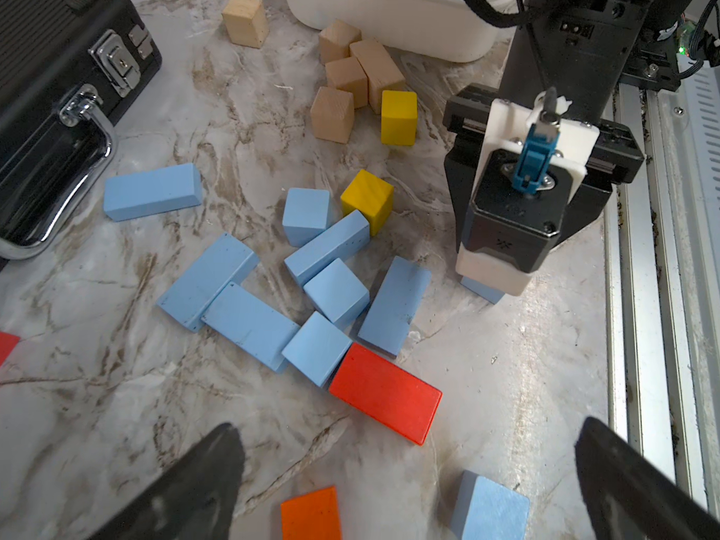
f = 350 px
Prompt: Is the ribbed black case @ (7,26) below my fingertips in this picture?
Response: no

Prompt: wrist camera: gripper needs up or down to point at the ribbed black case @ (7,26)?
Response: up

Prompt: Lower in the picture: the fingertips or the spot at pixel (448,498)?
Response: the spot at pixel (448,498)

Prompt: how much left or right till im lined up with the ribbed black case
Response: left 28.9 centimeters

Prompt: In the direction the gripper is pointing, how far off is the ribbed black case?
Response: 22.9 centimeters

